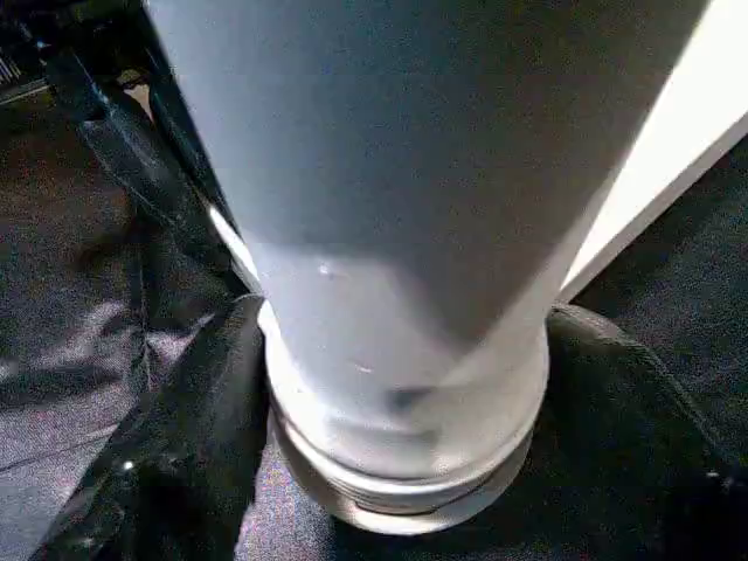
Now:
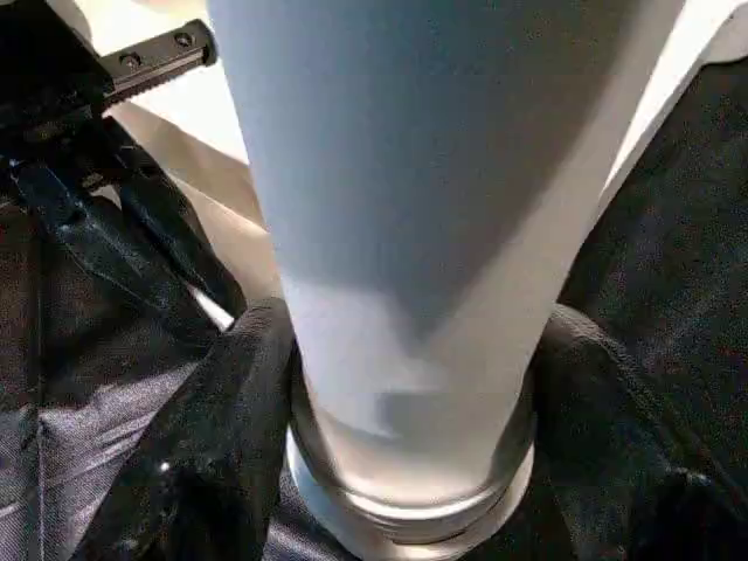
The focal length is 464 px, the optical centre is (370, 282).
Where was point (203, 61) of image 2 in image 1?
out of view
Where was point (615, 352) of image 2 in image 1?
on the gripper
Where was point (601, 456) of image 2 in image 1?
on the gripper
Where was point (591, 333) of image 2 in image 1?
on the gripper
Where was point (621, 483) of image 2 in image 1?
on the gripper
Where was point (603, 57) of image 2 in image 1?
on the gripper
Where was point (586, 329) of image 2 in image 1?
on the gripper
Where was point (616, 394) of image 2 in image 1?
on the gripper
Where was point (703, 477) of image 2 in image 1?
on the gripper
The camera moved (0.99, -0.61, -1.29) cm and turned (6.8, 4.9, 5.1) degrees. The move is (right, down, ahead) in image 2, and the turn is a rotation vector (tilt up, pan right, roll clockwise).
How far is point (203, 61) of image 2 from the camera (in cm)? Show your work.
Same point in image 1: out of view, so can't triangulate
Depth: about 17.1 cm
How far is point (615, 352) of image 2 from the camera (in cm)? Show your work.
Same point in image 1: it moves with the camera, so can't triangulate
Depth: about 7.5 cm
